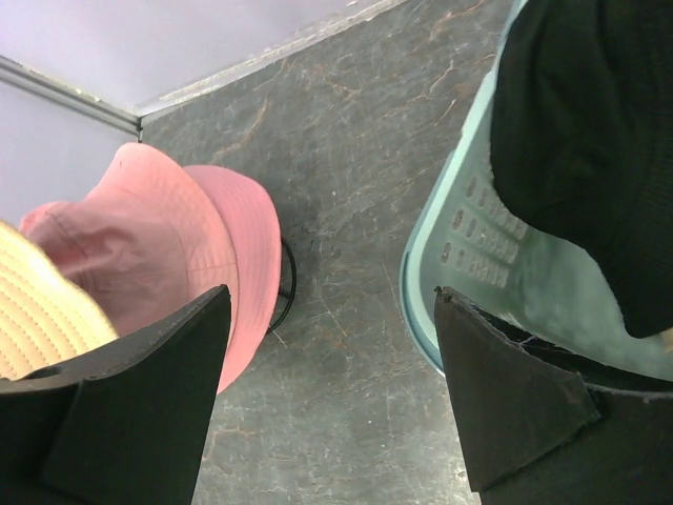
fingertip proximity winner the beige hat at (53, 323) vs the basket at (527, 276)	the beige hat
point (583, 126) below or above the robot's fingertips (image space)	above
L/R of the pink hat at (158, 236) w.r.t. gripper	left
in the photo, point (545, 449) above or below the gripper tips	below
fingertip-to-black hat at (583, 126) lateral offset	right: 5 inches
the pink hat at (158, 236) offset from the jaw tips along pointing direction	6 inches
